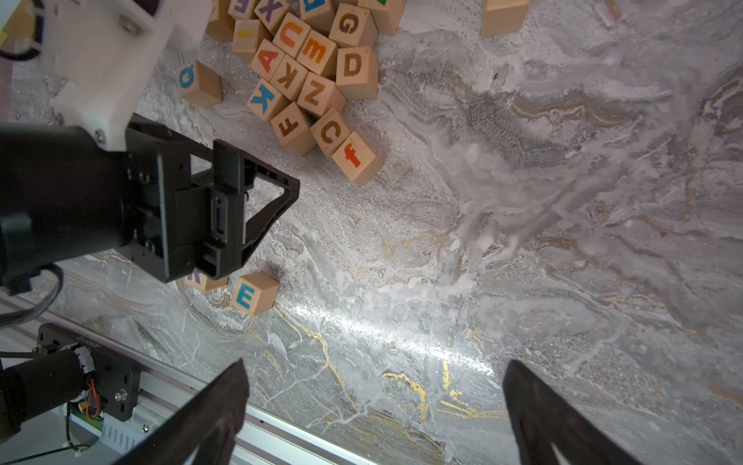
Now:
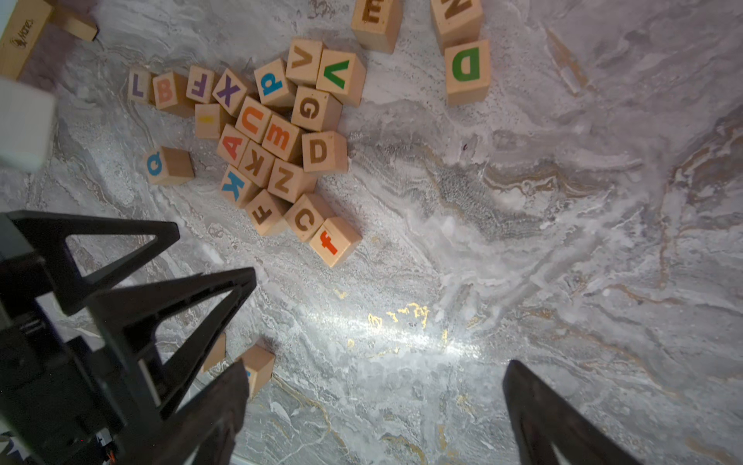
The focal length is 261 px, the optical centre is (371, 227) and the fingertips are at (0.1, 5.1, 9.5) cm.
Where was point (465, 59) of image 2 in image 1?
out of view
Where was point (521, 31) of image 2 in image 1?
out of view
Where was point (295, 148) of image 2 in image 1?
[329, 62]
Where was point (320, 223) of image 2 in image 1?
[346, 135]
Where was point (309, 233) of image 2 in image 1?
[334, 145]
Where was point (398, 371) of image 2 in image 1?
[406, 303]
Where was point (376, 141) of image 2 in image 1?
[408, 68]
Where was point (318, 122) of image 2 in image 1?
[355, 37]
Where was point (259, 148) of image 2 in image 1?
[293, 61]
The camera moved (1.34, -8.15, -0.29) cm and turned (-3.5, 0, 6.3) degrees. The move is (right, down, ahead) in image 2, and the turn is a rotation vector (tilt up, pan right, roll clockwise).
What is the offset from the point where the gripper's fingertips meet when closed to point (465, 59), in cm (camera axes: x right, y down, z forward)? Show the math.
In image 1: out of view, so can't triangulate
Depth by eye: about 18.3 cm
Right of the camera: about 6.6 cm
Down from the camera: about -11.0 cm
Offset = (right, down, depth) - fingertips = (6.6, -11.0, 18.3) - (0.1, 5.1, 9.5) = (6.5, -16.1, 8.8) cm
Between the fingers? no
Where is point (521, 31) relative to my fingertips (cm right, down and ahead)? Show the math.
In image 1: out of view, so can't triangulate
Depth by eye: about 19.7 cm
Right of the camera: about 11.3 cm
Down from the camera: about -13.8 cm
Offset = (right, down, depth) - fingertips = (11.3, -13.8, 19.7) - (0.1, 5.1, 9.5) = (11.2, -18.9, 10.2) cm
Between the fingers? no
